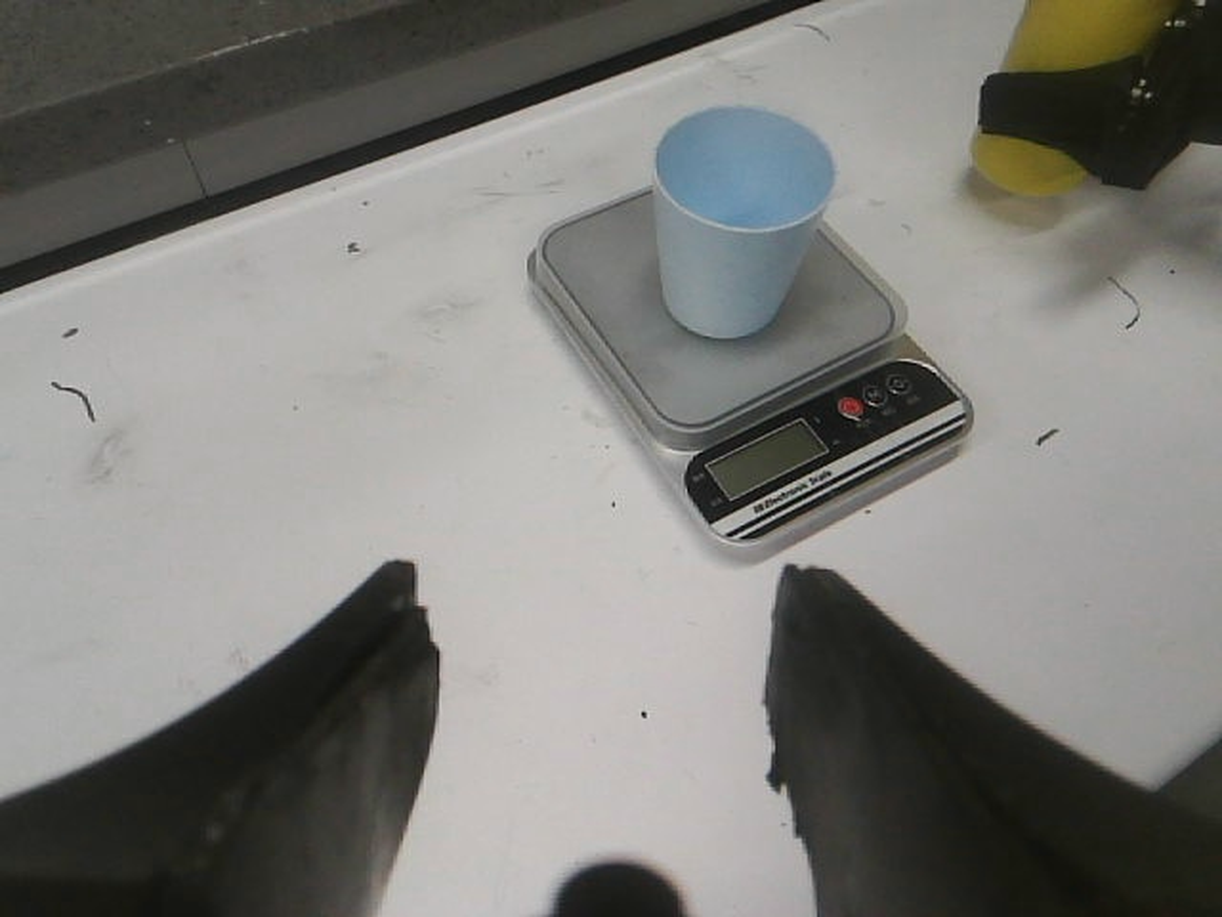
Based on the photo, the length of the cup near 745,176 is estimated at 9.9 centimetres.
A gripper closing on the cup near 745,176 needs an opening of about 6.6 centimetres.
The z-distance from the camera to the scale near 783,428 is 42.9 centimetres.
